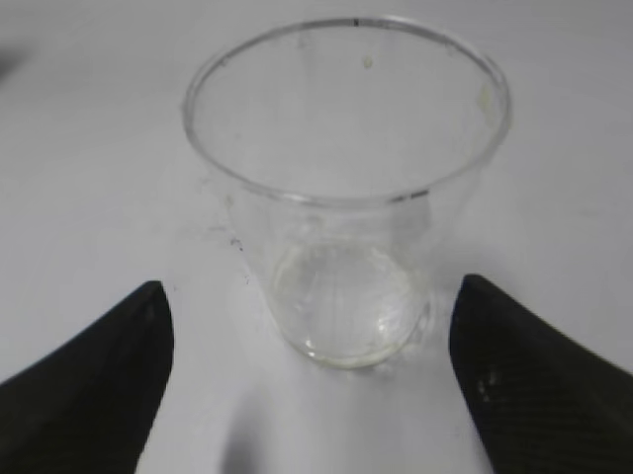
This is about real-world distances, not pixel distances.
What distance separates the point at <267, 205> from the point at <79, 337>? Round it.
That's roughly 4 centimetres.
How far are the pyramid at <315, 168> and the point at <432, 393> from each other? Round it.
No pyramid in view, so I can't say.
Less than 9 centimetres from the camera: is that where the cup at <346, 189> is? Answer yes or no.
no
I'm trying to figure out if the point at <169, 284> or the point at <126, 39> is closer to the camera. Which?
It's the point at <169, 284>.
